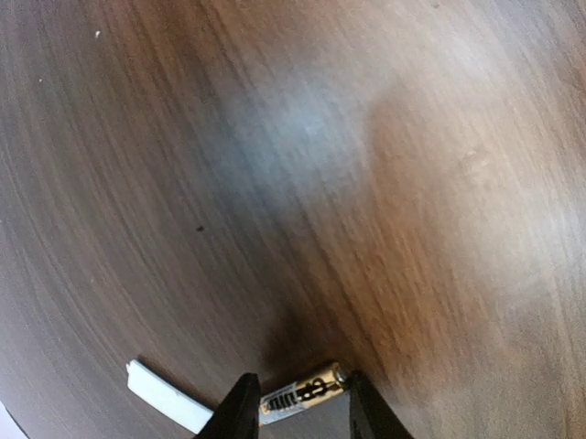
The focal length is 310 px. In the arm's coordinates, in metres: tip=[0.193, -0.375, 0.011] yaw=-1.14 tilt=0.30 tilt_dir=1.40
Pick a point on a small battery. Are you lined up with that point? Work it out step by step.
Small battery: at (326, 383)
Going straight down, the gripper lands at: (304, 388)
Offset right in the image ≈ 0.007 m
Offset up in the image ≈ 0.003 m
Image right, in the arm's axes = (cos(yaw), sin(yaw)) = (cos(-1.14), sin(-1.14)) = (0.418, -0.909)
Image up, in the arm's axes = (-sin(yaw), cos(yaw)) = (0.909, 0.418)
Move = offset right * image right + offset up * image up = 0.007 * (0.418, -0.909) + 0.003 * (0.909, 0.418) = (0.006, -0.005) m
Target = tip + move = (0.193, -0.375) + (0.006, -0.005) = (0.199, -0.380) m
Distance to move = sqrt(0.006^2 + (-0.005)^2) = 0.008 m
Lined up (within 0.02 m)? 0.008 < 0.02, so yes
